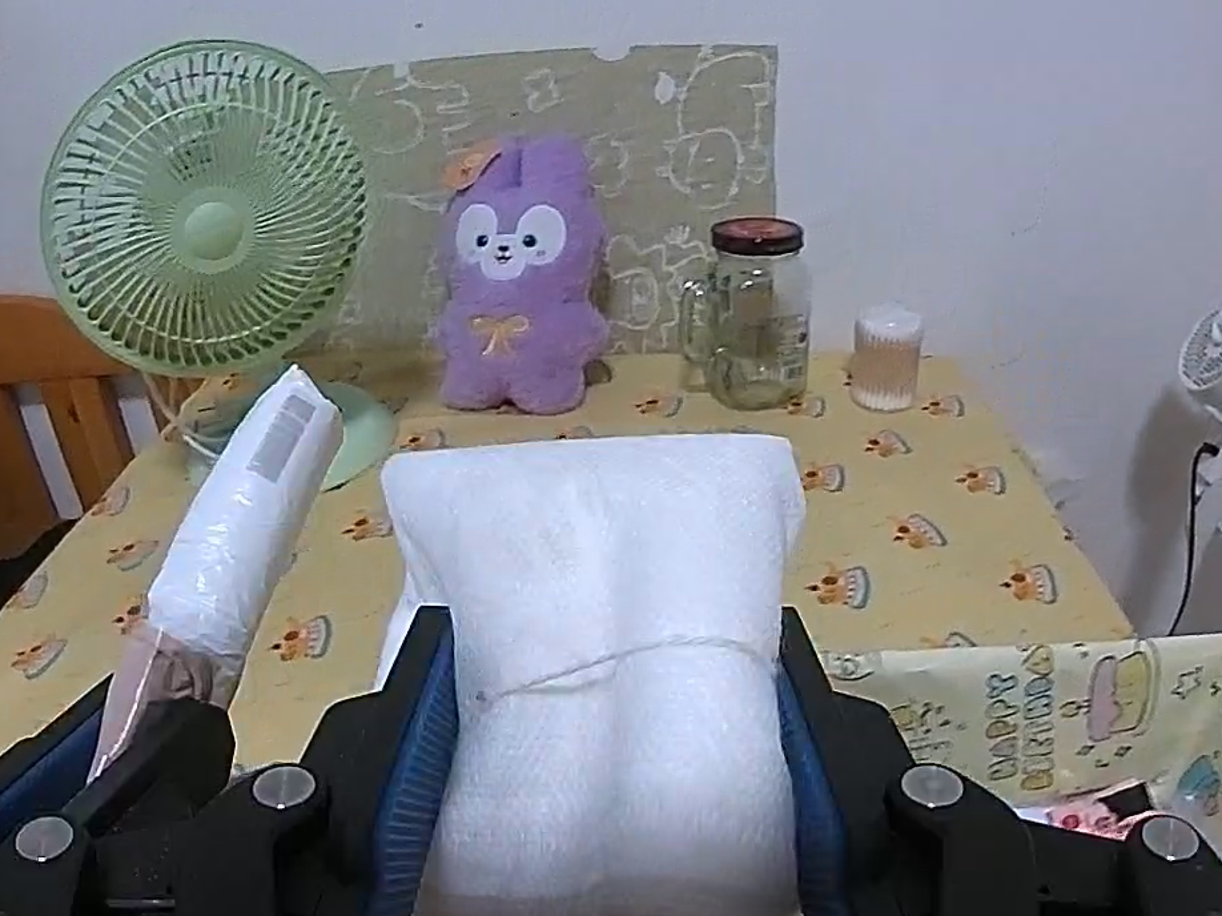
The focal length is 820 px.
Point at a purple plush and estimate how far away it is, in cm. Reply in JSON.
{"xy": [525, 294], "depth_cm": 63.6}
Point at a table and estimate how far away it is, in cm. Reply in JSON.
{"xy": [944, 521], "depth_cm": 49.8}
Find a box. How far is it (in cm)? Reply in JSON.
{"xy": [1184, 747], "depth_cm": 25.9}
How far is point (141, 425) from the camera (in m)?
0.811
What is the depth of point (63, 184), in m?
0.394
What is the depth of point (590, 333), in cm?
65.8
